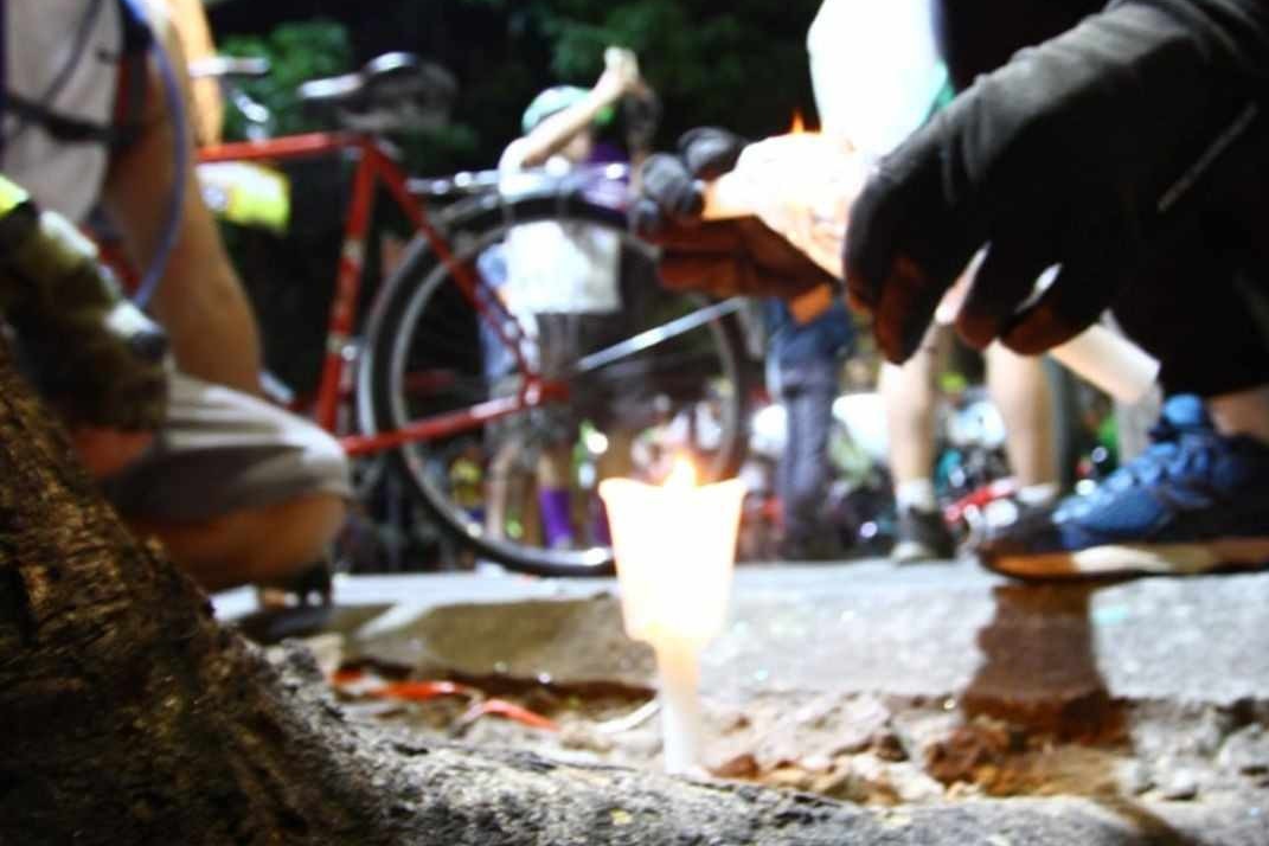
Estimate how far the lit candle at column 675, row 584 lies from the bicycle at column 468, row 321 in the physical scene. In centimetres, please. 153.0
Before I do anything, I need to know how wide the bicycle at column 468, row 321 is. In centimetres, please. 55.0
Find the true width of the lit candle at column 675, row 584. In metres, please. 0.067
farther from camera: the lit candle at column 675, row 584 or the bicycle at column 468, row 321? bicycle
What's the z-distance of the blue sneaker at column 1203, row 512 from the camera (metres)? 1.314
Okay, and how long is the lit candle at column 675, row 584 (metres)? 0.187
